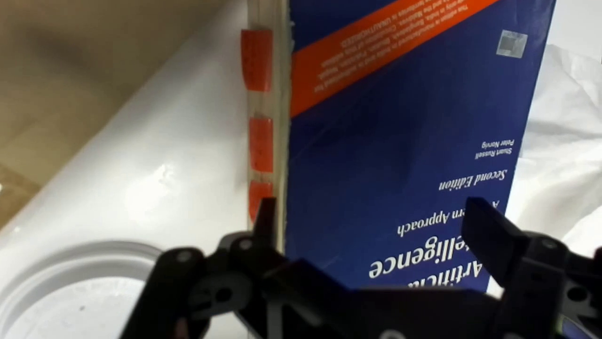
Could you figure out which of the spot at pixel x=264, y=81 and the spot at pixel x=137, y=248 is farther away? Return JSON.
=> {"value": "spot at pixel x=137, y=248"}
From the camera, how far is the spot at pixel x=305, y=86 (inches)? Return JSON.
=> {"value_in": 5.7}
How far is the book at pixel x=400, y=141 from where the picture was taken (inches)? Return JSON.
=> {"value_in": 7.2}
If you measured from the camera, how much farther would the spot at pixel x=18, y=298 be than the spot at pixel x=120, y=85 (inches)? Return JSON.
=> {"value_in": 1.9}
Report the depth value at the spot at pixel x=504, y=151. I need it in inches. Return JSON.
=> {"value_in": 9.0}
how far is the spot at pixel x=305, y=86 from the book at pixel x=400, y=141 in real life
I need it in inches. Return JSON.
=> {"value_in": 2.6}
